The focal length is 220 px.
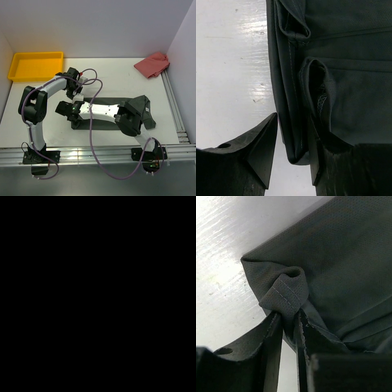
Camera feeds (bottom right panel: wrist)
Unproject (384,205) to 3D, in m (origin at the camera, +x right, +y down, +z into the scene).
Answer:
(0.057, -0.056, 0.134)

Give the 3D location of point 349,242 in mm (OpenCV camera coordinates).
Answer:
(38, -35, 146)

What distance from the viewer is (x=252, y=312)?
17.6 centimetres

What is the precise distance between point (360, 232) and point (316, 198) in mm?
37

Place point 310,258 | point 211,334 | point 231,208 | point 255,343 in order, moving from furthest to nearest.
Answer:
point 211,334 → point 310,258 → point 231,208 → point 255,343

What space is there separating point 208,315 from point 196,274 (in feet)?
0.124

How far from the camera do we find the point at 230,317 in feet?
0.578

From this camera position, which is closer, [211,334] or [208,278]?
[208,278]

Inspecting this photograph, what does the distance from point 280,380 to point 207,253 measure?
0.527 ft

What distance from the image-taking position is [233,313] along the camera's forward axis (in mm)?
174

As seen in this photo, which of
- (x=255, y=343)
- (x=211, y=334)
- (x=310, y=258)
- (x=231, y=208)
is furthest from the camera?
(x=211, y=334)

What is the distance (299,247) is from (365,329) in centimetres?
10.2

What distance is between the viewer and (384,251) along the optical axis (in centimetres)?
15.3

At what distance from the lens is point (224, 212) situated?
0.419 feet

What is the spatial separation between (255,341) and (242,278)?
0.079m

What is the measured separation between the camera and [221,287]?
0.519 ft

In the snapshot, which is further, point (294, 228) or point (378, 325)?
point (378, 325)

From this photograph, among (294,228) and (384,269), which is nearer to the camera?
(294,228)

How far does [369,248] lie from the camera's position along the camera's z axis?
151mm

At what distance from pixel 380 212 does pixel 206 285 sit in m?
0.129

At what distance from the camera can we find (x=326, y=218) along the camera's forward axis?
13.5 cm

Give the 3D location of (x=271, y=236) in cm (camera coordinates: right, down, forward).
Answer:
(-1.5, -3.7, 14.1)

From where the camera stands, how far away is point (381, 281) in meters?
0.168
